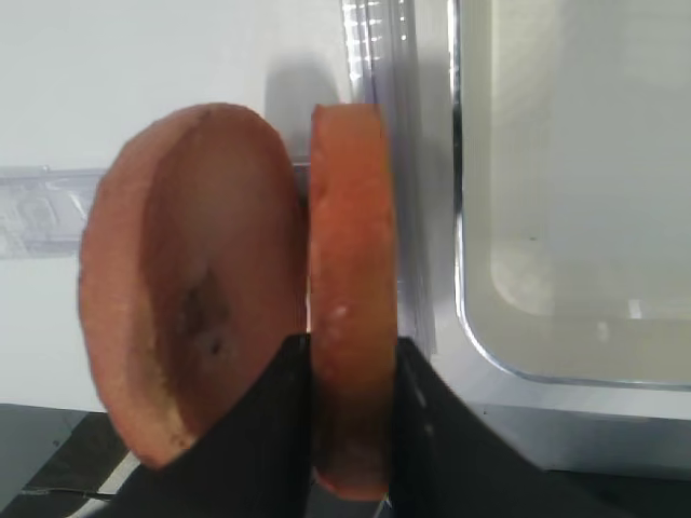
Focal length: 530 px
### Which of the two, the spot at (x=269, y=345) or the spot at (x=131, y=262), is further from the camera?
The spot at (x=269, y=345) is deeper.

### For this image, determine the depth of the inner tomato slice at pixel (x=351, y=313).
Its depth is about 0.094 m.

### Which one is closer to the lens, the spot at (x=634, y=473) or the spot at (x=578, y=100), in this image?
I'd say the spot at (x=578, y=100).

